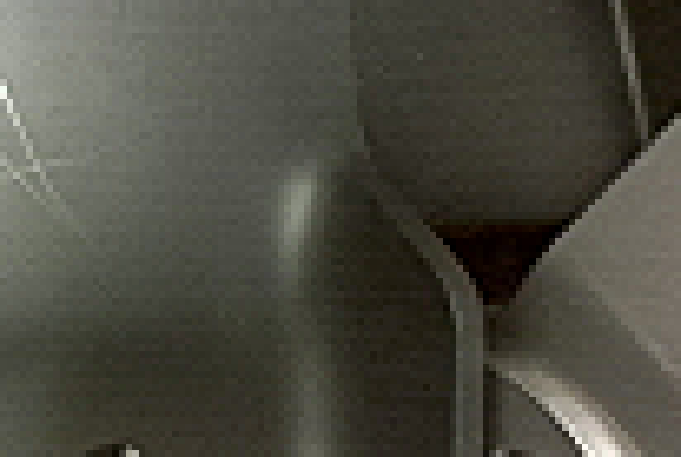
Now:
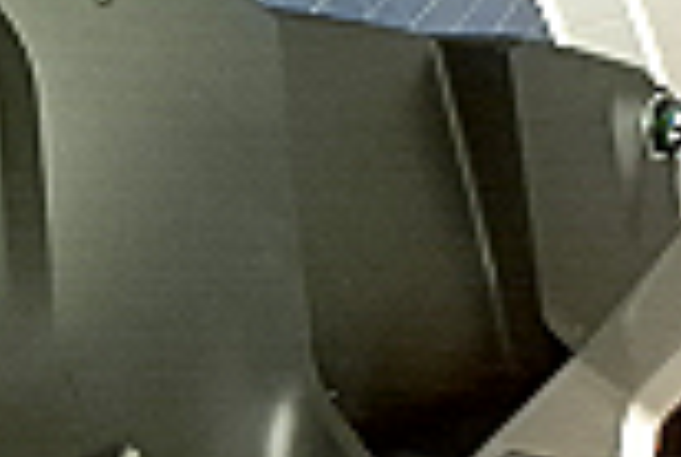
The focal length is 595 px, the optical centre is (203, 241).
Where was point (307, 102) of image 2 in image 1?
out of view
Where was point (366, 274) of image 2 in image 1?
[432, 50]
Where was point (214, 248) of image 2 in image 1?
out of view
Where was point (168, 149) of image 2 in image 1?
out of view
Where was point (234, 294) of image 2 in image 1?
[225, 17]
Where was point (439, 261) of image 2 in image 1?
[538, 47]
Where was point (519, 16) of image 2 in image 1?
out of view
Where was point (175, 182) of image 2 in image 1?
out of view
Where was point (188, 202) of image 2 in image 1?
out of view
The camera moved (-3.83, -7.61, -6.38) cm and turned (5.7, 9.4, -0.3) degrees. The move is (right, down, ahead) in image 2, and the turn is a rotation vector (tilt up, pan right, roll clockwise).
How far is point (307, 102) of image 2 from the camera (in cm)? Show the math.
In image 1: out of view, so can't triangulate
Depth ≈ 34.9 cm
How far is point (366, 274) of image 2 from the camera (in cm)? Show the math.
In image 1: (432, 50)
Lens distortion: small
Corrected for the turn = (432, 50) rotated by (-5.7, -9.4, 0.3) degrees = (322, 122)
Disparity in y = 122 − 274 = -152 px
Pixels from centre = 122 − 241 = -119 px
Depth = (focal length × move down − pixels from centre × move ahead) / disparity = (595 × (-7.61) − (-119) × (-6.38)) / (-152) = (-4527.95 − 759.22) / (-152) = -5287.17 / (-152) = 34.8 cm
